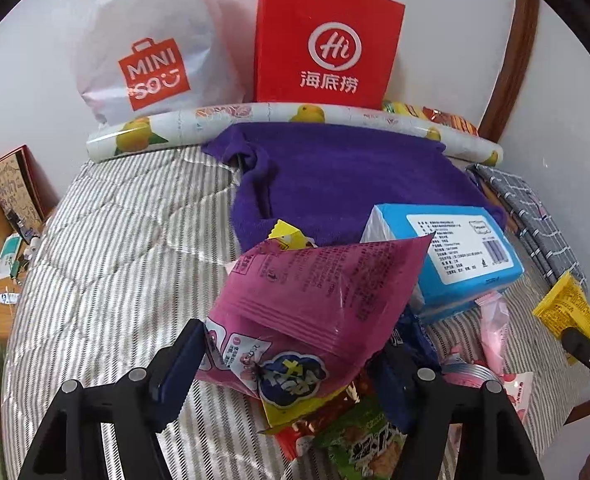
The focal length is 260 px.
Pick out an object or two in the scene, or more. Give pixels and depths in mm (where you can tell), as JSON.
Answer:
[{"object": "purple towel", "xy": [348, 176], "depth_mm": 314}, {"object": "white Miniso bag", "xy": [149, 52]}, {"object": "red bag", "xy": [315, 421], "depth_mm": 113}, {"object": "magenta snack bag", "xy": [310, 301], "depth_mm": 94}]

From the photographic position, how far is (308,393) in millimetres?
85

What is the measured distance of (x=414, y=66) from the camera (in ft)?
1.463

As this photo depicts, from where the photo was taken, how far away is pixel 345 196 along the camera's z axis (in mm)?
283

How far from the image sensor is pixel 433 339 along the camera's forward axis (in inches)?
6.99

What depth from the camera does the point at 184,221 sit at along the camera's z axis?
233 millimetres

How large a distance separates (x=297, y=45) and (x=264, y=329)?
1.270 ft

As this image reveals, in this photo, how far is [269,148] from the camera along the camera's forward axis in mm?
324

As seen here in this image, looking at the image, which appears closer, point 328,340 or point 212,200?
point 328,340

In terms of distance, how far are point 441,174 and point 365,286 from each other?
353 mm

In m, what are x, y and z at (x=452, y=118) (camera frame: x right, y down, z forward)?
(0.403, -0.315, 0.505)

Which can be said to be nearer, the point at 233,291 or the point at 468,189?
the point at 233,291

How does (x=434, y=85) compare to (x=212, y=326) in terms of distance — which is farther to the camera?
(x=434, y=85)

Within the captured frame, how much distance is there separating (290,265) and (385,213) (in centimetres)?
11.4

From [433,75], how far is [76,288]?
2.509ft

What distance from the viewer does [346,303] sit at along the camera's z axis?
9.1 cm

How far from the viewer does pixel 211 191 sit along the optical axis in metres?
0.268

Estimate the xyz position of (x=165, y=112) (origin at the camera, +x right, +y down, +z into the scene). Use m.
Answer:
(-0.179, -0.185, 0.296)
